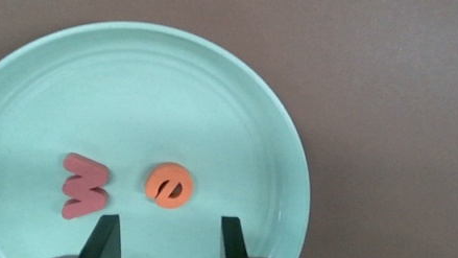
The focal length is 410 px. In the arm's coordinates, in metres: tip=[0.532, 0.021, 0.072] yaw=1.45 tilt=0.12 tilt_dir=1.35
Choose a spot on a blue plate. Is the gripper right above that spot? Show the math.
Blue plate: at (135, 96)
Where the gripper would land: (164, 185)
Gap right in the image ≈ -0.015 m
Gap up in the image ≈ 0.051 m
Image right, in the arm's axes = (cos(yaw), sin(yaw)) = (cos(1.45), sin(1.45)) = (0.121, 0.993)
Image up, in the arm's axes = (-sin(yaw), cos(yaw)) = (-0.993, 0.121)
Move = gap right · image right + gap up · image up = -0.015 · (0.121, 0.993) + 0.051 · (-0.993, 0.121) = (-0.052, -0.009) m
Target = tip + move = (0.532, 0.021) + (-0.052, -0.009) = (0.480, 0.012) m
Length of the move = √((-0.052)² + (-0.009)²) = 0.053 m
Lined up (within 0.02 m)? 0.053 ≥ 0.02, so no
